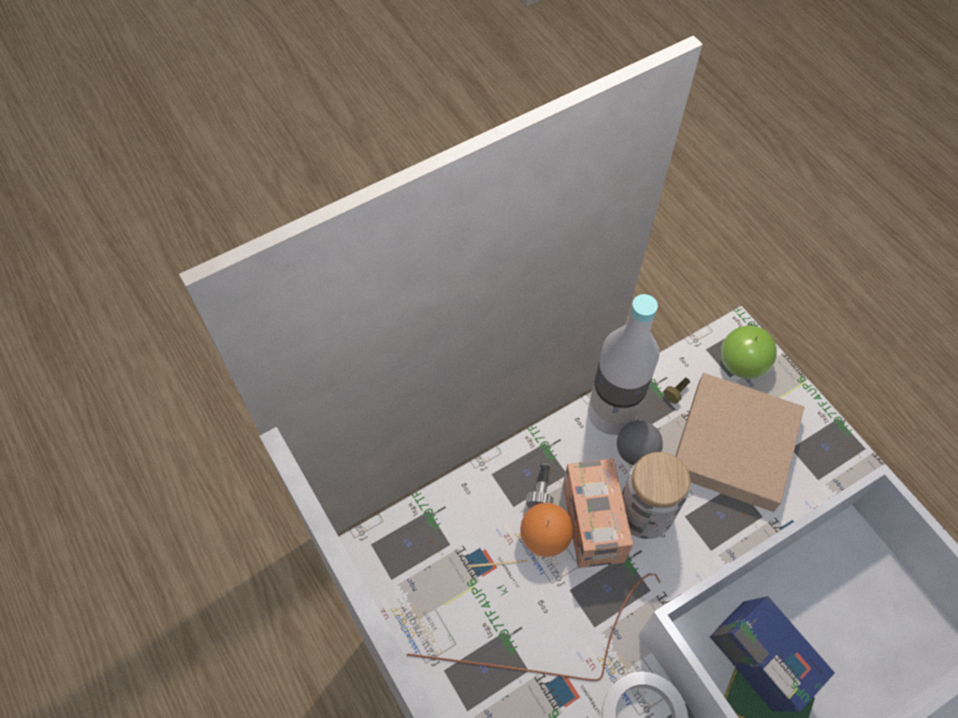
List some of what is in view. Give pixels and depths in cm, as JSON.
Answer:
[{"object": "box", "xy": [739, 441], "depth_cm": 129.7}]

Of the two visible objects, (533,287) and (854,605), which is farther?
(533,287)

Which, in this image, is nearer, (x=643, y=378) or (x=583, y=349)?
(x=643, y=378)

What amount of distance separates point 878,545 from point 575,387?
871mm

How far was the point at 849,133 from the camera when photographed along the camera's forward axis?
248.9 centimetres

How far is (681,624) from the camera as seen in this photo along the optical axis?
3.945ft

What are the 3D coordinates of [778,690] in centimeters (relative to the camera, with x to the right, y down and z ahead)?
(35.8, 39.6, 106.7)

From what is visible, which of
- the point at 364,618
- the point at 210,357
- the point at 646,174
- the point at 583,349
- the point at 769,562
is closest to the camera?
the point at 364,618

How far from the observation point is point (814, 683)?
107.0cm

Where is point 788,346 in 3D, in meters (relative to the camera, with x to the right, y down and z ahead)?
(0.744, -0.030, 2.151)

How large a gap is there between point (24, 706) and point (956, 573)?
166.5 cm

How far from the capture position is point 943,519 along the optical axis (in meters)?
1.94

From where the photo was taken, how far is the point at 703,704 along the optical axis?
1.09m

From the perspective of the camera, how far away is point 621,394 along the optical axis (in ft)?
4.02

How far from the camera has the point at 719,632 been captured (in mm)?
1117

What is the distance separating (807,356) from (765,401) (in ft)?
2.91

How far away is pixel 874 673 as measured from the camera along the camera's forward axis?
3.844ft

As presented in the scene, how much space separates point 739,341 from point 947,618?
18.36 inches
